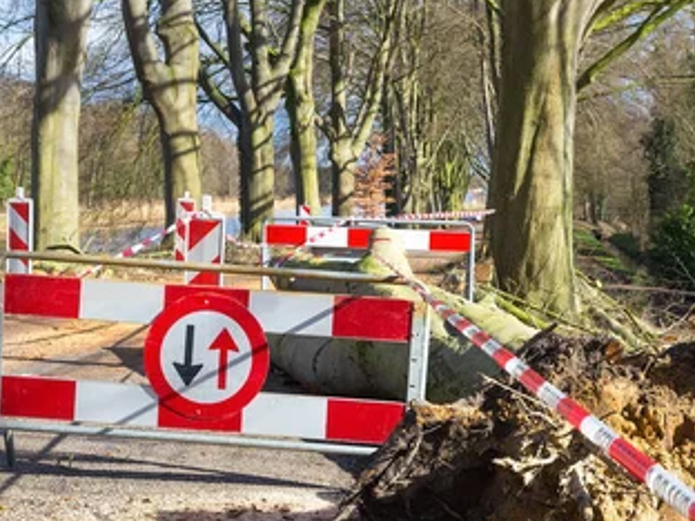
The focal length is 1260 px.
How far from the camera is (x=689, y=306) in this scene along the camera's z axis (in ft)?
17.2

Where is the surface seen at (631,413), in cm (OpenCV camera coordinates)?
(88, 47, 386)

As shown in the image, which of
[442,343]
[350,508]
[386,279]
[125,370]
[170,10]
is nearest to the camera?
[350,508]

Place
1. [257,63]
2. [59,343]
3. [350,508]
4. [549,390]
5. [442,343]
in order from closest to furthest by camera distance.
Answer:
[549,390]
[350,508]
[442,343]
[59,343]
[257,63]

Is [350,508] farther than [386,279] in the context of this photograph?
No

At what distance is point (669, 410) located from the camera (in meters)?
3.84

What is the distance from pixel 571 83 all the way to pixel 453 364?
4.43m

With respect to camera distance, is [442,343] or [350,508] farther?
[442,343]

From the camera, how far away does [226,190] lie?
6473cm

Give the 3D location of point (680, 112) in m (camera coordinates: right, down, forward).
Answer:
(8.45, -3.77, 31.53)

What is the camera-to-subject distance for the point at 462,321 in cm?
547

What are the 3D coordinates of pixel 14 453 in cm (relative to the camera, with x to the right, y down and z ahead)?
(-168, 98, 653)

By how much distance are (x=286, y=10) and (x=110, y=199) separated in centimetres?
568

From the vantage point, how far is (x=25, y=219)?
12.5 meters

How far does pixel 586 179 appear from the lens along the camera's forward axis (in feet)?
157

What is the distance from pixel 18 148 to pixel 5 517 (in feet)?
70.8

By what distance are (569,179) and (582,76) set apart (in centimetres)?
890

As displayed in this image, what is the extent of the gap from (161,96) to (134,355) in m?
8.87

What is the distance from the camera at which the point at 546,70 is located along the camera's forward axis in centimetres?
1079

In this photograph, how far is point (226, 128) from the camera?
33.5 meters

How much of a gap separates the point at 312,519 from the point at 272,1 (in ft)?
79.0

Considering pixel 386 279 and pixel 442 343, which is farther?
pixel 442 343

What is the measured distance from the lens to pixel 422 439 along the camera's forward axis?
4354 millimetres
